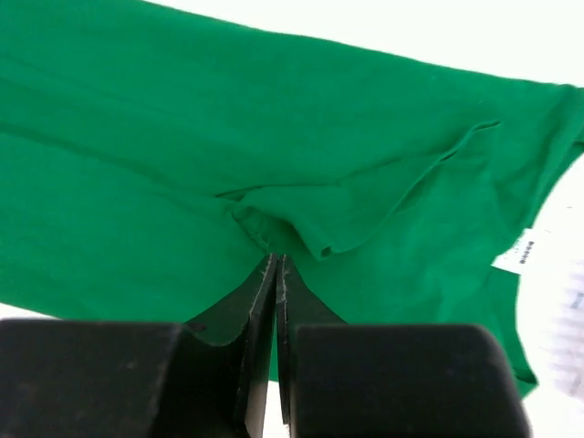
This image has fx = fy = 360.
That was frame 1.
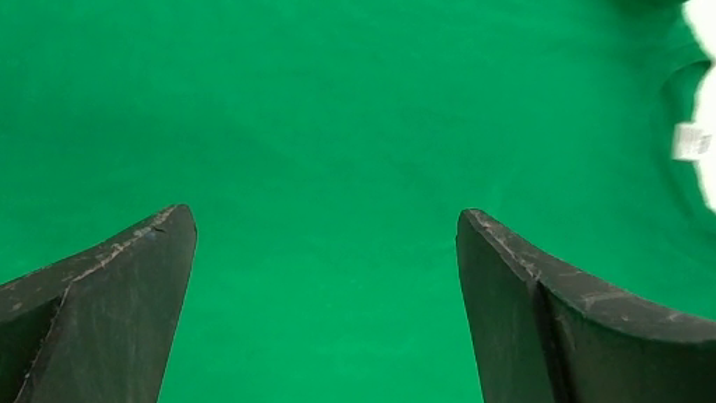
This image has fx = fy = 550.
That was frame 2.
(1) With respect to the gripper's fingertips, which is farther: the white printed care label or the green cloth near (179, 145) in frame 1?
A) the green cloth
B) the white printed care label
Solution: B
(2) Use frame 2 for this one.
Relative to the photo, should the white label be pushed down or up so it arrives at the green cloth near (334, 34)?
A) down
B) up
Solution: B
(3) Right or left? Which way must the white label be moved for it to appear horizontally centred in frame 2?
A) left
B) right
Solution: A
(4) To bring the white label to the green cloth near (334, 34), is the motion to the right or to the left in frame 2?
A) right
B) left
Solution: B
